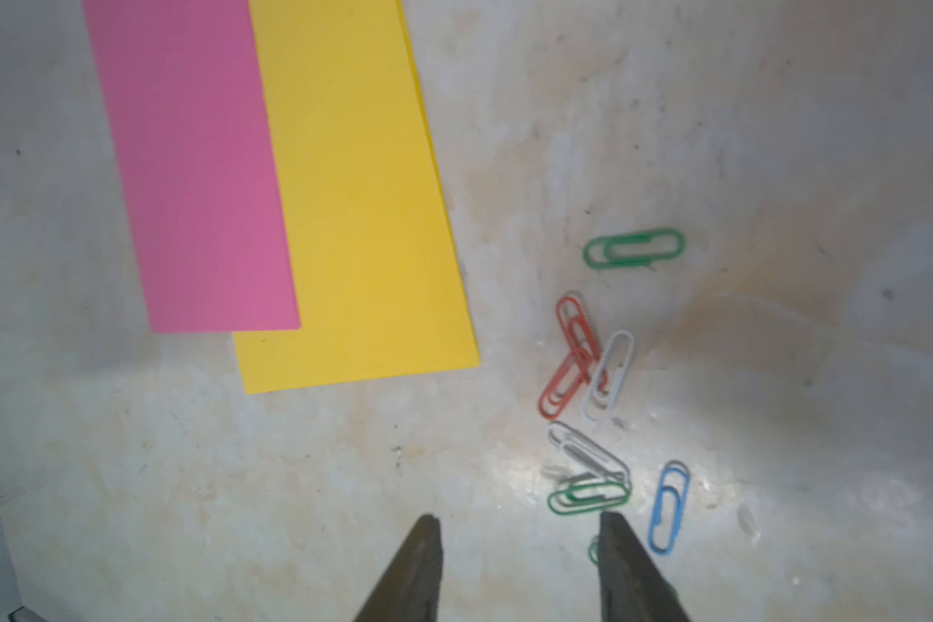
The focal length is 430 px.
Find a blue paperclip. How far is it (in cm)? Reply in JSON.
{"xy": [677, 466], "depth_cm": 12.2}
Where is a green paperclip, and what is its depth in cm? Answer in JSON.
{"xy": [621, 240], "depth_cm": 11.9}
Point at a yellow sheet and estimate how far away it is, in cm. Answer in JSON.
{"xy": [371, 243], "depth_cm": 16.3}
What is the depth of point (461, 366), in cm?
15.2
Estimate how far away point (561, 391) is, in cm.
13.5
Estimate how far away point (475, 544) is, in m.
0.16
